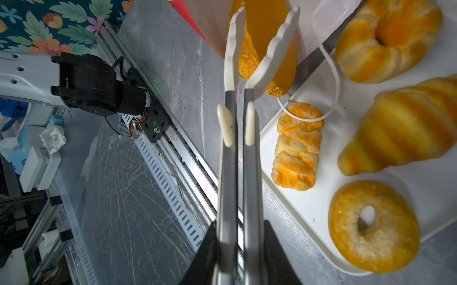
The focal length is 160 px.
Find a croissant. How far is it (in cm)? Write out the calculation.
Pixel: (407, 131)
Endpoints: (390, 91), (407, 163)
Size in pixels = √((407 − 390)² + (163 − 91)²) = 74 px
Actual size ≈ 7.7 cm
Distance from the camera = focal length × actual size / size in pixels = 160 × 7.7 / 74 = 16.6 cm
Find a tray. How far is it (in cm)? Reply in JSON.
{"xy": [424, 181], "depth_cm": 19.0}
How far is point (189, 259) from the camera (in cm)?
31.9
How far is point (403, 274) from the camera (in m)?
0.197
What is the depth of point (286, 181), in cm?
21.6
